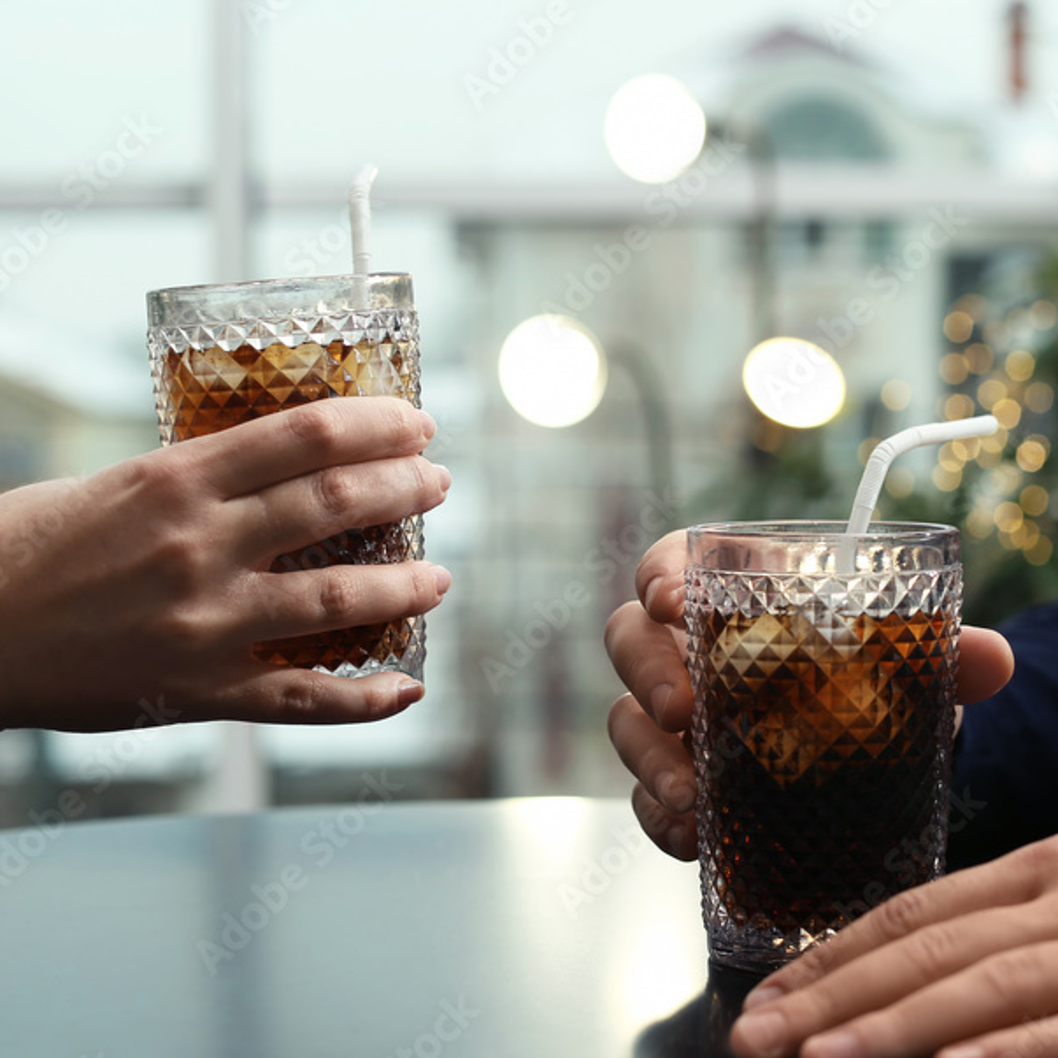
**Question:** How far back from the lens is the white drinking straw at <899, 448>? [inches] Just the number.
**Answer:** 28.3

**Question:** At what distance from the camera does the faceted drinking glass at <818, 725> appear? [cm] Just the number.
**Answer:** 70.2

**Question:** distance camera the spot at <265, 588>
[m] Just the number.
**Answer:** 0.748

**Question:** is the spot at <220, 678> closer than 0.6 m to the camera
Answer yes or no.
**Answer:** no

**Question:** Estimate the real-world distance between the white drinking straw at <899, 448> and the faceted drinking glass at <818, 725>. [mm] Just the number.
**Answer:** 87

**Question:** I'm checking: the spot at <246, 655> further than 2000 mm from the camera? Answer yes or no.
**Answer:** no

